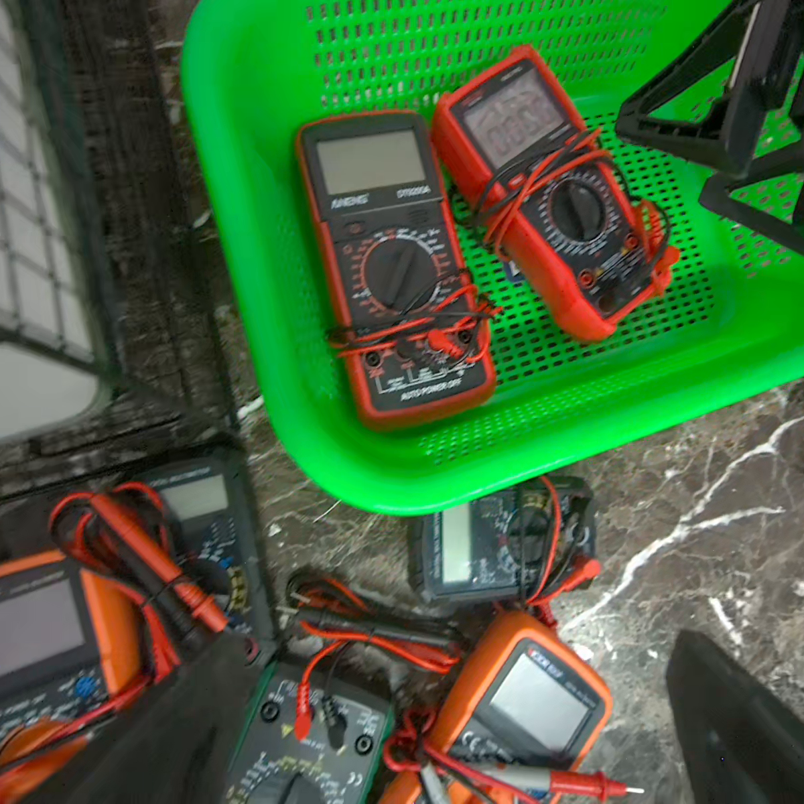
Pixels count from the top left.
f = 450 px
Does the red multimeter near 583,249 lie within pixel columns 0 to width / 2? no
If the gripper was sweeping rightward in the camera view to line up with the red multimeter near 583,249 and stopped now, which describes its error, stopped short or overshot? stopped short
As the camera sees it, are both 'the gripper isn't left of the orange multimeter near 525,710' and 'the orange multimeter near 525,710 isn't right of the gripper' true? no
